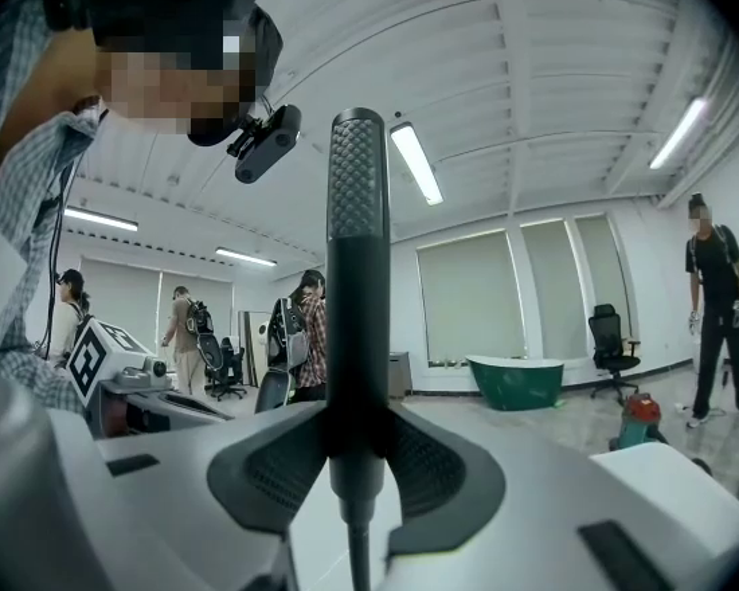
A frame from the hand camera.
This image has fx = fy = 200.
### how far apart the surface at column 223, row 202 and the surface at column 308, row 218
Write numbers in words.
Five feet.

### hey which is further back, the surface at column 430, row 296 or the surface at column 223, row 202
The surface at column 430, row 296.

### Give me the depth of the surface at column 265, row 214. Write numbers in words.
Ten feet.

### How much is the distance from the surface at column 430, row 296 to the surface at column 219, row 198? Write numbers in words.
Thirteen feet.

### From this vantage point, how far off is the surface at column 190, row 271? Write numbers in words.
Thirteen feet.

